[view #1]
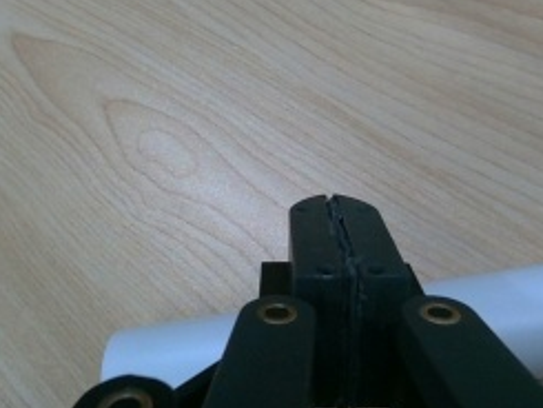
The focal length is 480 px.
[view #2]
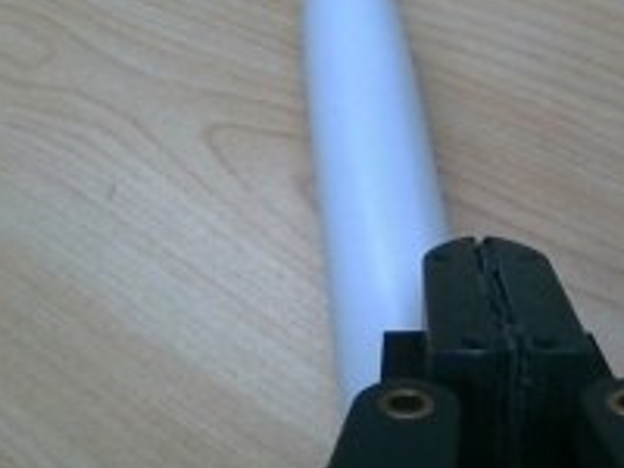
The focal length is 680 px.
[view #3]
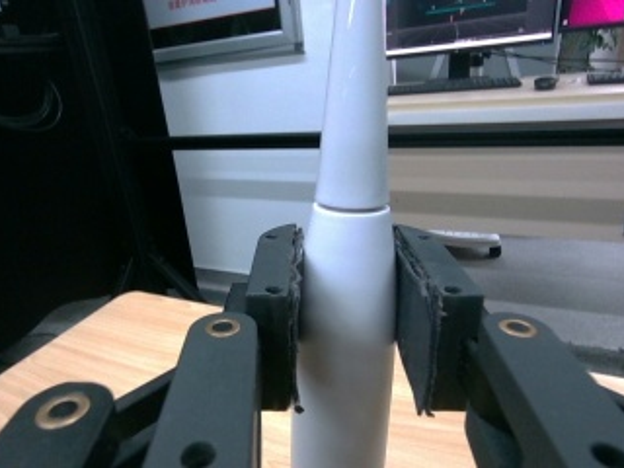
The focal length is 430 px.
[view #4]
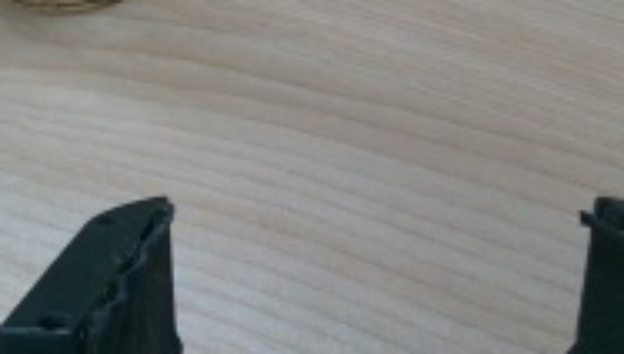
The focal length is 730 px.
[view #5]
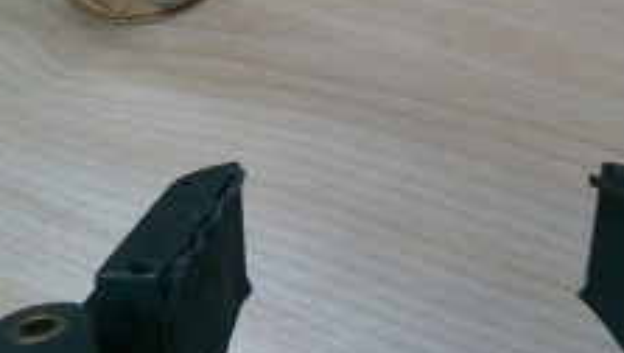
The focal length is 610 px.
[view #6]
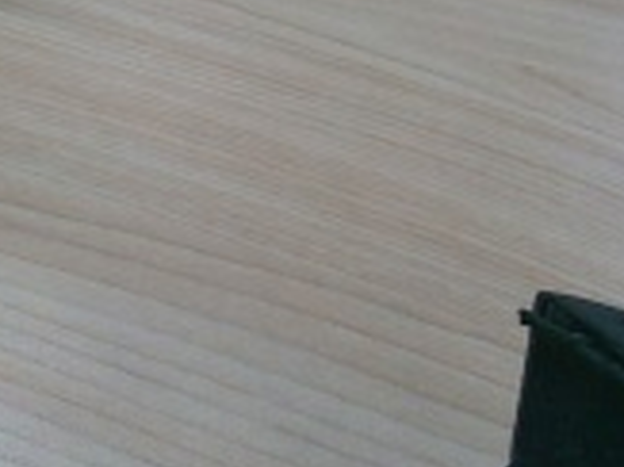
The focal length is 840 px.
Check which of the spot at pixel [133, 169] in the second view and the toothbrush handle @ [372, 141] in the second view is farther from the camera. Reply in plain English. The spot at pixel [133, 169] in the second view is deeper.
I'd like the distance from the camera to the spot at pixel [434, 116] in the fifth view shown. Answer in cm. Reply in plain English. The camera is 18.9 centimetres from the spot at pixel [434, 116] in the fifth view shown.
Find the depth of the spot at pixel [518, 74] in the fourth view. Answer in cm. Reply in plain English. It's about 19.7 centimetres away.
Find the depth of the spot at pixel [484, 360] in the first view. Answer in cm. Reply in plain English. Approximately 6.0 centimetres.
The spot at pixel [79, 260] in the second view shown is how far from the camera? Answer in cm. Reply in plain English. Roughly 16.2 centimetres from the viewpoint.
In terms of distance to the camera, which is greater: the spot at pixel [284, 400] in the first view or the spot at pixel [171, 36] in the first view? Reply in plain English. The more distant is the spot at pixel [171, 36] in the first view.
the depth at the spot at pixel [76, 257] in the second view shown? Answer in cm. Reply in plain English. 16.2 centimetres.
